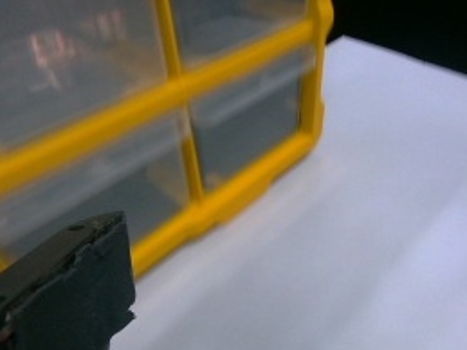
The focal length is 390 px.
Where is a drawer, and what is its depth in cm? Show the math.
Pixel: (91, 190)
Edges: (3, 253), (180, 163)
Size in pixels = √((180 - 3)² + (253 - 163)²) = 199 px
Actual size ≈ 10.7 cm
Distance = focal length × actual size / size in pixels = 390 × 10.7 / 199 = 21.0 cm
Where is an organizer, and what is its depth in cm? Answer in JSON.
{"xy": [96, 105], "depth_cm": 19.0}
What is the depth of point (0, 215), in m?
0.169
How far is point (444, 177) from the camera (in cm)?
35.3
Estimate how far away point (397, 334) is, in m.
0.246
